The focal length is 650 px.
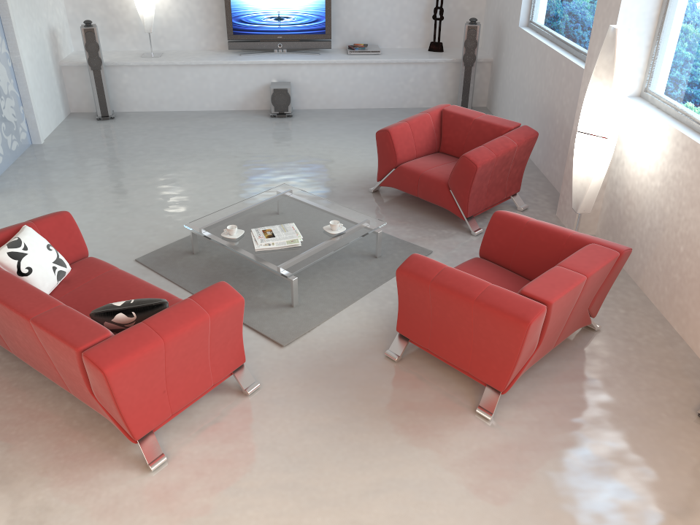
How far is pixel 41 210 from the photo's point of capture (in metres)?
5.91

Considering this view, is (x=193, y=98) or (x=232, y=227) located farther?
(x=193, y=98)

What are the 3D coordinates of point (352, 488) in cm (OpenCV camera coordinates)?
(1, 113, 323)

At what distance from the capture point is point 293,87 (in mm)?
8469

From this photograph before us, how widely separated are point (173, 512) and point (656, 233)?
368 centimetres

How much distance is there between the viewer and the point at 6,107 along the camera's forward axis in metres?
6.79

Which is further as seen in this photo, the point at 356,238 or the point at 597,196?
the point at 597,196

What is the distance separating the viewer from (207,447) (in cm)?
345

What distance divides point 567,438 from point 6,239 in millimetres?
3550

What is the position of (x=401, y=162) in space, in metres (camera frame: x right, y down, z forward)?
(0.47, -0.92, 5.97)

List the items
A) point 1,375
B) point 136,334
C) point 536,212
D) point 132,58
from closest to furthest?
1. point 136,334
2. point 1,375
3. point 536,212
4. point 132,58

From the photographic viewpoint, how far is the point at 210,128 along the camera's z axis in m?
7.93

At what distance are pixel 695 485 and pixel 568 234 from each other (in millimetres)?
1580

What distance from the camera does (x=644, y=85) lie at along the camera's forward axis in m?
4.94

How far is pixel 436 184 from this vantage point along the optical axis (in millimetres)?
5639

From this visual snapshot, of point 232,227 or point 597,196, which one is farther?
point 597,196

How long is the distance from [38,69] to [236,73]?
2.31m

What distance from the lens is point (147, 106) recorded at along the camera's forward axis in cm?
846

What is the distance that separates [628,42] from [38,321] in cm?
403

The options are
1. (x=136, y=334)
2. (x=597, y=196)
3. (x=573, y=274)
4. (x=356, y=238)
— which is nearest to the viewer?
(x=136, y=334)

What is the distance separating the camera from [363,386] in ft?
12.8

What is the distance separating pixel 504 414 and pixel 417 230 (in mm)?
2284

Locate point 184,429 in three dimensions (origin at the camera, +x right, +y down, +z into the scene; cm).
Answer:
(-92, 92, 356)
